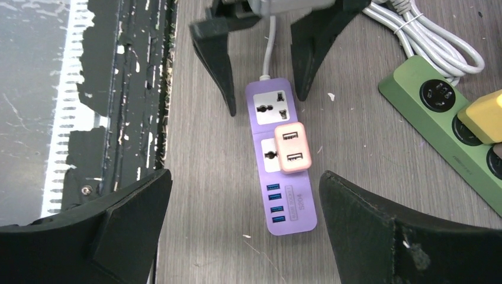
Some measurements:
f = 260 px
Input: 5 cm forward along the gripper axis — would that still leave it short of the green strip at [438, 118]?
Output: Yep.
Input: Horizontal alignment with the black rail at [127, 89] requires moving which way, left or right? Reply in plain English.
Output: The black rail at [127, 89] lies to the gripper's left.
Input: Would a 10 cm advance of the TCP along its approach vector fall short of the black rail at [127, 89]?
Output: Yep.
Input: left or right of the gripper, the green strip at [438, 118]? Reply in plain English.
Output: For alignment with the green strip at [438, 118], the direction of travel is right.
